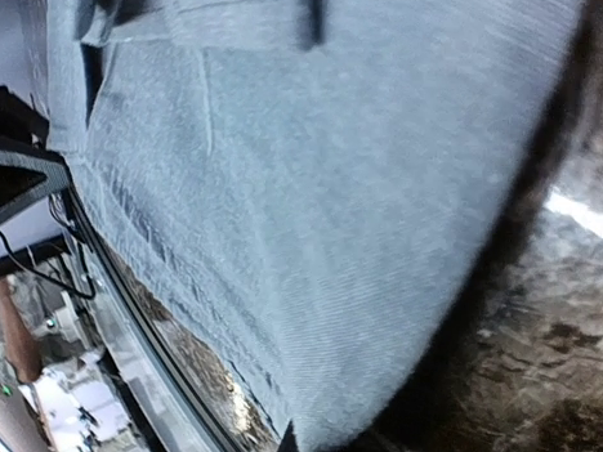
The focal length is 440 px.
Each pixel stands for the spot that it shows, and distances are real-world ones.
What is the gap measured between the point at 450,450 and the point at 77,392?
13.999ft

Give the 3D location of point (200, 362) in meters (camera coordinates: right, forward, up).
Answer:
(-0.045, 0.188, -0.061)

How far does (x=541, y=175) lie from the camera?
4.1cm

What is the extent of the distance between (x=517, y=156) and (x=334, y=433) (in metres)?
0.060

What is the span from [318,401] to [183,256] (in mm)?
61

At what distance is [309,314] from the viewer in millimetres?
70

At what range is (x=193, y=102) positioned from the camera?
3.45 inches

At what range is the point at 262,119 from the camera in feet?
0.217

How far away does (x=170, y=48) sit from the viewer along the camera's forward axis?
8.8 centimetres

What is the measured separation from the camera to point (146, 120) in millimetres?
108

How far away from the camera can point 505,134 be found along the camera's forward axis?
3.9cm

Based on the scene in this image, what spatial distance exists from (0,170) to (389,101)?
0.261 meters

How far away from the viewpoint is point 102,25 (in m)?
0.098

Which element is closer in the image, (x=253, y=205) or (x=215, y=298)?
(x=253, y=205)

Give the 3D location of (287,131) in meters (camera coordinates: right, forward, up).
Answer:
(-0.002, 0.061, 0.013)

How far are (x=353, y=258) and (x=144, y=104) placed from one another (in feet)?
0.247

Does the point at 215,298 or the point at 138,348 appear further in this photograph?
the point at 138,348

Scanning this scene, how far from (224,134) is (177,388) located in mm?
239

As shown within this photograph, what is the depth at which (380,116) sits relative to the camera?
0.049 meters

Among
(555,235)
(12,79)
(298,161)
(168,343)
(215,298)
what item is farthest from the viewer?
(12,79)

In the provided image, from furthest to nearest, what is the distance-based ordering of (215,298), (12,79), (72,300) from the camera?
(72,300) > (12,79) > (215,298)

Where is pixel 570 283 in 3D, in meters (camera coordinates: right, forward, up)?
(0.029, 0.042, -0.007)

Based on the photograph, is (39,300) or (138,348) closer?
(138,348)
